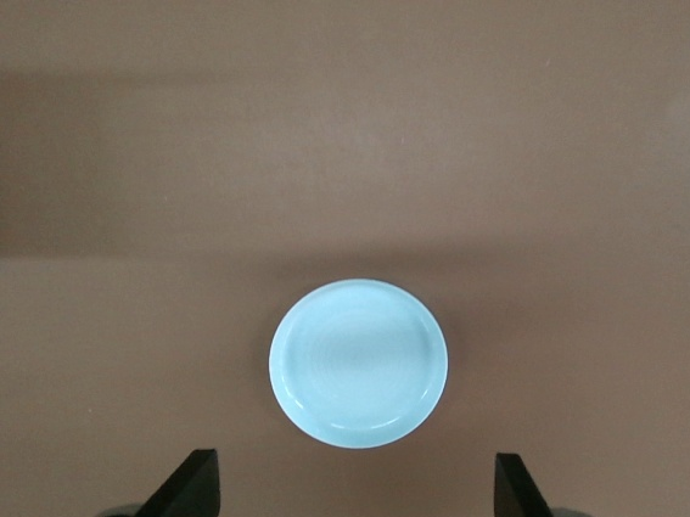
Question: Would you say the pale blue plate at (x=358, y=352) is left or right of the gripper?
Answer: left

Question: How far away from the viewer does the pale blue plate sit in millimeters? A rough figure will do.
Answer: 498 mm

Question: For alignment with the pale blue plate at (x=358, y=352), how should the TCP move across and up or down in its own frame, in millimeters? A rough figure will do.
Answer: 22 mm to the left and 41 mm down

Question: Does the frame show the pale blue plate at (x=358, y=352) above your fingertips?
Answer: yes

